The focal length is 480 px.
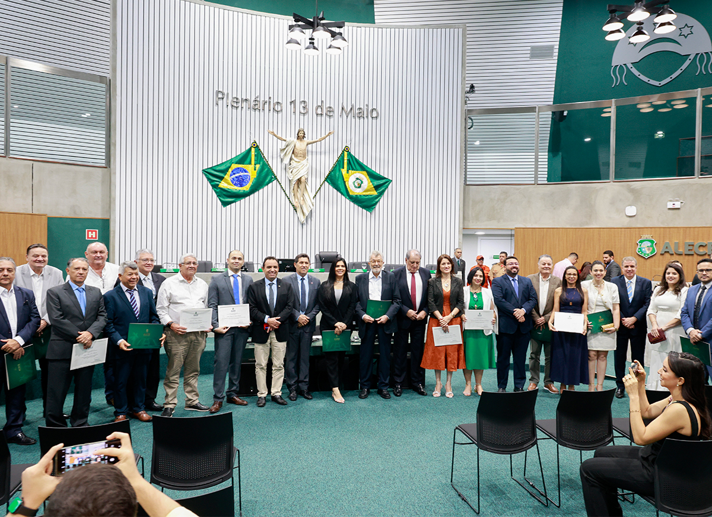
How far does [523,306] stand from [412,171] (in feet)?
19.7

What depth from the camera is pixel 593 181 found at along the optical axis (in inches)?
424

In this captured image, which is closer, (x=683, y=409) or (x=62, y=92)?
(x=683, y=409)

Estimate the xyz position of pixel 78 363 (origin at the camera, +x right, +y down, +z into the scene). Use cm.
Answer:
(-235, 89, 409)

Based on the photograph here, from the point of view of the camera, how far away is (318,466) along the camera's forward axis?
3709 mm

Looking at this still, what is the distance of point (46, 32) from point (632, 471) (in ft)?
37.6

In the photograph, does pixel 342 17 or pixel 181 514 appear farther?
pixel 342 17

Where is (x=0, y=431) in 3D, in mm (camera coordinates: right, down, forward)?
(-1736, 847, 2352)

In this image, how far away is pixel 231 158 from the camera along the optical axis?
10.2m

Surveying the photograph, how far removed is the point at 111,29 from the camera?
9094 mm

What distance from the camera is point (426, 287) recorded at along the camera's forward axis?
569 centimetres

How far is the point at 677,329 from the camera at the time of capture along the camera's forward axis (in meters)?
5.12

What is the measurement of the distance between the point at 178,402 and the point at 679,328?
5495 millimetres

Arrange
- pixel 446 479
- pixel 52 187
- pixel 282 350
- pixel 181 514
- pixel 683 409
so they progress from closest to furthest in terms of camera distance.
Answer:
pixel 181 514
pixel 683 409
pixel 446 479
pixel 282 350
pixel 52 187

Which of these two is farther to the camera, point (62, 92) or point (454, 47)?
point (454, 47)

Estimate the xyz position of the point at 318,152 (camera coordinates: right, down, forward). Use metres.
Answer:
(-0.84, -2.37, 10.70)

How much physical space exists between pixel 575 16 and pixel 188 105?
9.50 m

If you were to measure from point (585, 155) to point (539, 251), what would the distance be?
238 centimetres

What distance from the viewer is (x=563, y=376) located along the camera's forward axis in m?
5.45

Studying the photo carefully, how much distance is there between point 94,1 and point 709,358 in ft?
38.9

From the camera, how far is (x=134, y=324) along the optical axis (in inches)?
176

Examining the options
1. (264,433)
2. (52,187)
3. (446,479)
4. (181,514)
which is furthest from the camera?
(52,187)

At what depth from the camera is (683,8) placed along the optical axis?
1109 centimetres
